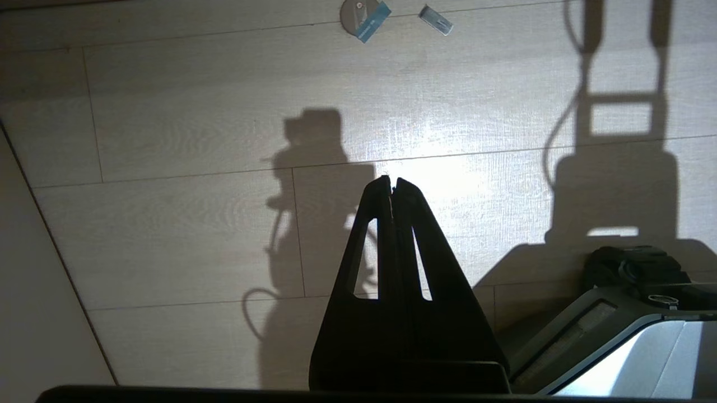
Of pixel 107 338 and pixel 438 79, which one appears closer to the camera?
pixel 438 79

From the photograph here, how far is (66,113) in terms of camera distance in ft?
1.767

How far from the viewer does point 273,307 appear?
22.33 inches

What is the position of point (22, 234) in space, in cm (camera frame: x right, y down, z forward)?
(-50.1, 4.5, 53.9)

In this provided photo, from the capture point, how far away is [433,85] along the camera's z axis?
51.9 cm

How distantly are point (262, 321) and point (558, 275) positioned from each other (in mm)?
459

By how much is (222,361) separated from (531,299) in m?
0.499

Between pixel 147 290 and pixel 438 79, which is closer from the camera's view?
pixel 438 79

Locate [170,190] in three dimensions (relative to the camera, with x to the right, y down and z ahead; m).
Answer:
(-0.284, -0.022, 0.548)

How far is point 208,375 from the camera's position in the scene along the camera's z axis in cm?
59.4

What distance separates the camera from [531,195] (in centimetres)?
53.4

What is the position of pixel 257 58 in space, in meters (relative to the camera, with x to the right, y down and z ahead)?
(-0.145, -0.209, 0.520)

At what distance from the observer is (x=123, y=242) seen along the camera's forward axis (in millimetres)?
565

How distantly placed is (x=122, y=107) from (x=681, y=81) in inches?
31.49

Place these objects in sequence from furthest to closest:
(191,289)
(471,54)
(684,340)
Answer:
1. (191,289)
2. (471,54)
3. (684,340)

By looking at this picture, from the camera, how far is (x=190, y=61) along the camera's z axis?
0.522m

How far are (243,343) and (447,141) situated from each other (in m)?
0.444

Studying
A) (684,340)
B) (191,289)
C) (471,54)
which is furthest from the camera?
(191,289)

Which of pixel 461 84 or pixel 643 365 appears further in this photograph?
pixel 461 84

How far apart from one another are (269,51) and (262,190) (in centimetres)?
19.9

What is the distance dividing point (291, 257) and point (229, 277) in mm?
103

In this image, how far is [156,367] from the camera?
1.962 feet

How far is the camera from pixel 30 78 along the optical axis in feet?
1.750
